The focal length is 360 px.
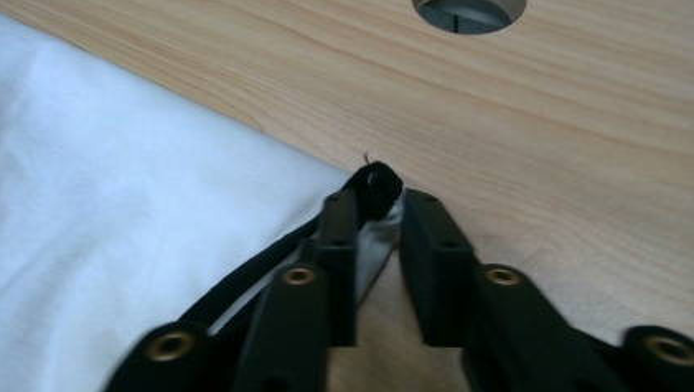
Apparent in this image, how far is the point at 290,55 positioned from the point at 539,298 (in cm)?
13.2

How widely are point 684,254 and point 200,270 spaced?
14.6 centimetres

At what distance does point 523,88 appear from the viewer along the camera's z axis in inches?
5.32

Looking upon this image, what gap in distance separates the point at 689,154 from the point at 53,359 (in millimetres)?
208

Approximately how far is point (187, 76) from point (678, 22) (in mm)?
201

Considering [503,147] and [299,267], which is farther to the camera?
[503,147]

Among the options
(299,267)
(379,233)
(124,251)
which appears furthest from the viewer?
(124,251)

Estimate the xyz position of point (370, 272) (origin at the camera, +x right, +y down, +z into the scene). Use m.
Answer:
(0.006, 0.020, 0.095)

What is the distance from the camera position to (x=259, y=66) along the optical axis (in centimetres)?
15.1

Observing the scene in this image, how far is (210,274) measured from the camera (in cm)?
11.3

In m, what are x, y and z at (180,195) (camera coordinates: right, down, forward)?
(-0.059, 0.000, 0.127)

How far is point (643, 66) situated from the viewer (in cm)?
13.5

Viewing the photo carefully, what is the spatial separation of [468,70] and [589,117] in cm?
4.6

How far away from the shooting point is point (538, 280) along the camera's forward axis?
104 millimetres

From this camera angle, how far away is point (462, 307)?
0.076 m

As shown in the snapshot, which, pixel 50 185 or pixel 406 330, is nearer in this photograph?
pixel 406 330

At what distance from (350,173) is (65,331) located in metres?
0.099

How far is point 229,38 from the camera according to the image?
16.0cm

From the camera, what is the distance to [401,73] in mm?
143

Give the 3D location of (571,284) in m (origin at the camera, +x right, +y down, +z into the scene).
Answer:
(0.065, 0.026, 0.104)

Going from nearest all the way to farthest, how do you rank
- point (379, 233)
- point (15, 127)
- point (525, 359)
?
point (525, 359)
point (379, 233)
point (15, 127)

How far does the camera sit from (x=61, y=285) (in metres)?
0.112
